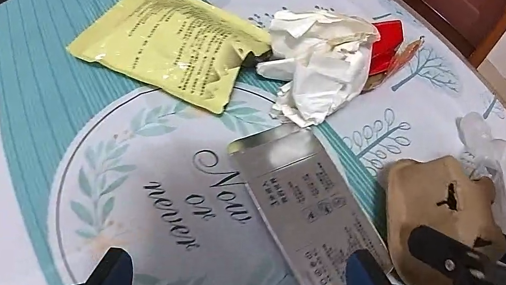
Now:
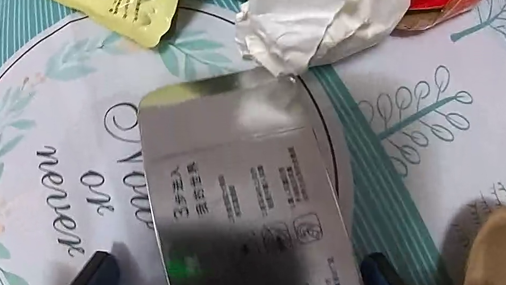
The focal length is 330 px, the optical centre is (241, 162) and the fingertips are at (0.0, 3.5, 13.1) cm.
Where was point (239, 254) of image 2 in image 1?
[310, 219]
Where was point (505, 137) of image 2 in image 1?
[436, 146]
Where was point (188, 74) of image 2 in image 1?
[242, 131]
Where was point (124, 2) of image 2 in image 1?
[192, 82]
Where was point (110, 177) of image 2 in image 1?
[208, 196]
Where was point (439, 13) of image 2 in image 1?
[384, 74]
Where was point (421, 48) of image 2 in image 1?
[374, 99]
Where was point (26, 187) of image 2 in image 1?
[140, 211]
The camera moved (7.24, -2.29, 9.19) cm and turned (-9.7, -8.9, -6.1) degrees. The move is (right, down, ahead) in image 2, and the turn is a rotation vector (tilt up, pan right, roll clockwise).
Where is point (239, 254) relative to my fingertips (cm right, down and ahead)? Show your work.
Same point in image 1: (310, 219)
Lens distortion: small
Without the rotation = (310, 219) rotated by (9.7, 8.9, 6.1) degrees = (360, 174)
Shift in x = 360 - 239 = 121 px
Pixels from centre = 360 - 241 = 119 px
Depth = (focal length * move right - pixels from centre * move ahead) / shift = (330 * 7.24 - 119 * 9.19) / 121 = (2389.2 - 1093.61) / 121 = 1295.59 / 121 = 10.7 cm
Right of the camera = (x - centre x) * depth / focal length = (239 - 241) * 10.7 / 330 = -0.1 cm
Down from the camera = (y - centre y) * depth / focal length = (254 - 162) * 10.7 / 330 = 3.0 cm
Offset = (right, down, depth) - fingertips = (-0.1, 3.0, 10.7) - (0.0, 3.5, 13.1) = (-0.1, -0.5, -2.4) cm
Between the fingers? maybe
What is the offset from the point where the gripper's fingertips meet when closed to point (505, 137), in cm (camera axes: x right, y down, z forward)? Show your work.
Same point in image 1: (436, 146)
Lens distortion: too large to triangulate
Depth: about 15.5 cm
Right of the camera: about 16.4 cm
Down from the camera: about -1.6 cm
Offset = (right, down, depth) - fingertips = (16.4, -1.6, 15.5) - (0.0, 3.5, 13.1) = (16.4, -5.1, 2.4) cm
Between the fingers? no
